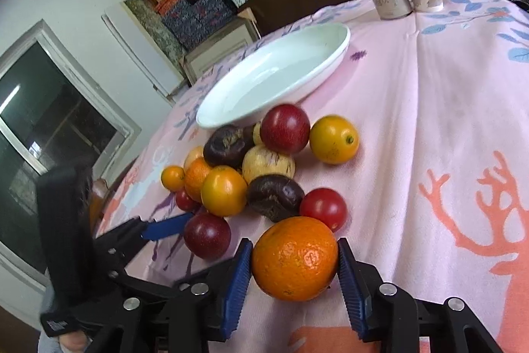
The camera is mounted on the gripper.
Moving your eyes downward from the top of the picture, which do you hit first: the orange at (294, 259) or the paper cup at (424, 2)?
the paper cup

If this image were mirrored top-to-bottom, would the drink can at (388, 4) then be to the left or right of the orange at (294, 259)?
right

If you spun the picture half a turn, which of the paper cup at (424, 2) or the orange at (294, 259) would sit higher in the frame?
the orange

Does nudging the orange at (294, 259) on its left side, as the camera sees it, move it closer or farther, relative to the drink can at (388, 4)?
closer

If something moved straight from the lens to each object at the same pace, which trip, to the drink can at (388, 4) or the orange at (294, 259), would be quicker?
the orange

